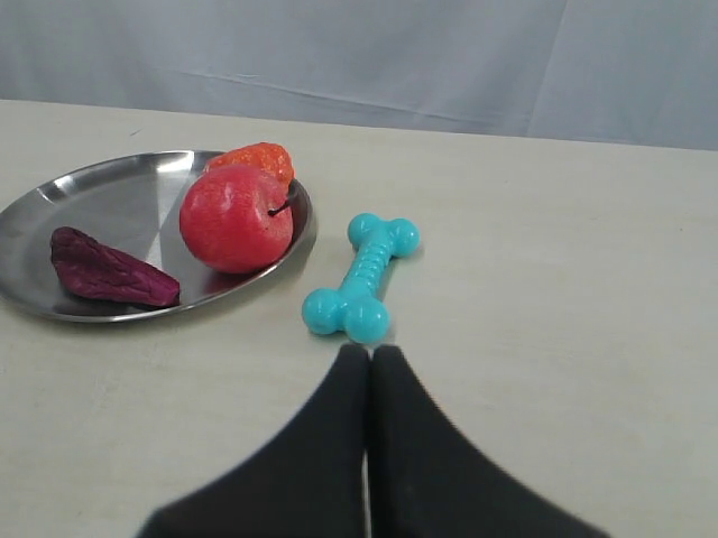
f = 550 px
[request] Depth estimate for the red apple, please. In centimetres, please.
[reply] Approximately 38.4 cm
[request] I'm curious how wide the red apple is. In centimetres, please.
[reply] Approximately 8.0 cm
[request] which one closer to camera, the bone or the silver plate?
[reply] The bone
